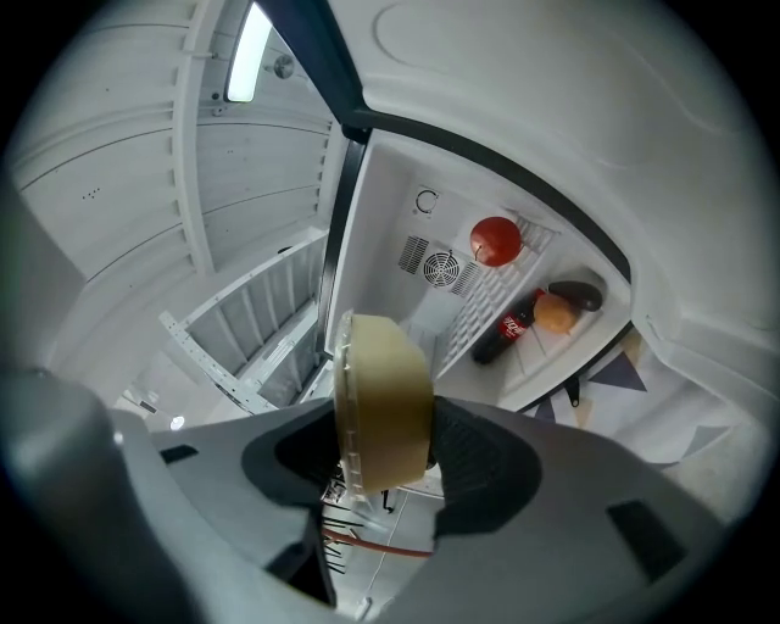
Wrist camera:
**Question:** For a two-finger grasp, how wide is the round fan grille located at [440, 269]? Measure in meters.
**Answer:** about 0.078 m

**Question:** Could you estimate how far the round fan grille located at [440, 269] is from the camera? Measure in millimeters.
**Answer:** about 402 mm

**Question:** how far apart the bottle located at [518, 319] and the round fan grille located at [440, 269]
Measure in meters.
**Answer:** about 0.211 m

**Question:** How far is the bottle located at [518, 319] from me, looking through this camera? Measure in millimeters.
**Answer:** about 363 mm

